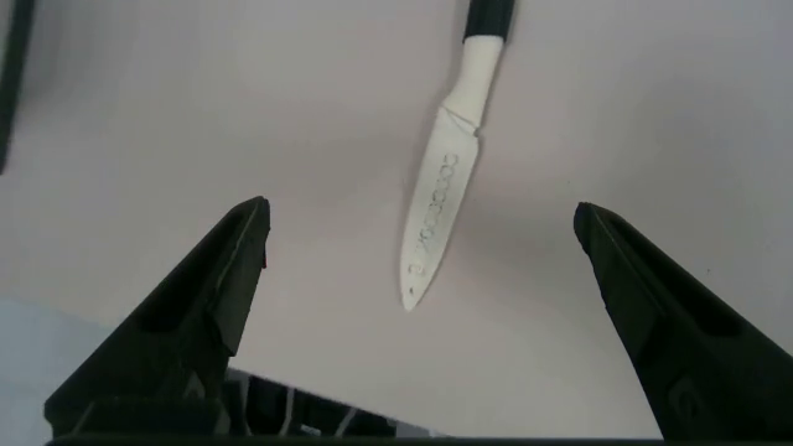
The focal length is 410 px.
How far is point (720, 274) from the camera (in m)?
0.229
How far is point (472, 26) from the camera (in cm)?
23.4
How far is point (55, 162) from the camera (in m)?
0.277
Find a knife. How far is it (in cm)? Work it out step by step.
Position in the image: (452, 146)
Opposite edges: (428, 145), (474, 159)
Span in the image = √((474 - 428)² + (159 - 145)²) = 48 px
Real span ≈ 2.9 cm
Depth = focal length · real span / span in the image = 410 · 2.9 / 48 = 24.8 cm
